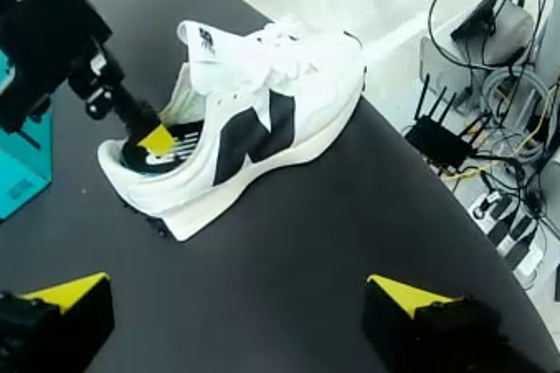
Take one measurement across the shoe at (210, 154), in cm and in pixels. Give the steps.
True size: about 23.1 cm
Edges: (165, 223), (293, 30)
Apparent size = sqrt((293 - 165)^2 + (223 - 30)^2) = 232 px
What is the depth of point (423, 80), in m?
1.001
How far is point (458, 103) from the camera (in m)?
0.907
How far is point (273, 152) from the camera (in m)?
0.330
